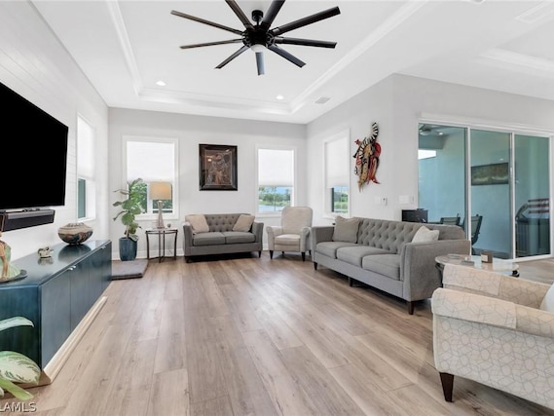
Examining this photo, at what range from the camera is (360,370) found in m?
1.91

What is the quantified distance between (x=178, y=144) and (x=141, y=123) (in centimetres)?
79

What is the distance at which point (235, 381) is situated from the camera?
5.96ft

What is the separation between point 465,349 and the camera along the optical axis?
1.54 metres

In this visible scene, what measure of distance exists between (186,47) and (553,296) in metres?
3.52

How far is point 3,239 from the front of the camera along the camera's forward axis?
7.27 feet

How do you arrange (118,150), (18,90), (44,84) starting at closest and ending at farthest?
(18,90) → (44,84) → (118,150)

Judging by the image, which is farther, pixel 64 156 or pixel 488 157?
pixel 488 157

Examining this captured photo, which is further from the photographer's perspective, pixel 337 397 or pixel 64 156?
pixel 64 156

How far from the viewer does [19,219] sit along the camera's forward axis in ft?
7.48

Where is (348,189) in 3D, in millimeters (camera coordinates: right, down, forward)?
(1328, -347, 5416)

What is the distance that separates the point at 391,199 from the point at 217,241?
3088mm

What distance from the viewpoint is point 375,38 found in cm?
335

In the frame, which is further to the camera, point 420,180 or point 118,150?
point 118,150

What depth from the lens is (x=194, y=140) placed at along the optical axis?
20.0 ft

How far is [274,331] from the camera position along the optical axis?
2.49m

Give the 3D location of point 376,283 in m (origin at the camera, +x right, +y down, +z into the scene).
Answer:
(1.12, 0.86, 3.26)

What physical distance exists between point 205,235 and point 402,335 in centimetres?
389

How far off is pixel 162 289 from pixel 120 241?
2040 millimetres

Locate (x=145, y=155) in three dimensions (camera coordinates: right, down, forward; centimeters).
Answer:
(-264, -106, 584)

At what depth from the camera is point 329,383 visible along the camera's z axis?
1.78m

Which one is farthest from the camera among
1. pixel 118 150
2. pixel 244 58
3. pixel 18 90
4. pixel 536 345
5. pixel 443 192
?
pixel 118 150

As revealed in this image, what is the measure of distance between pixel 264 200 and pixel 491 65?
4607 mm
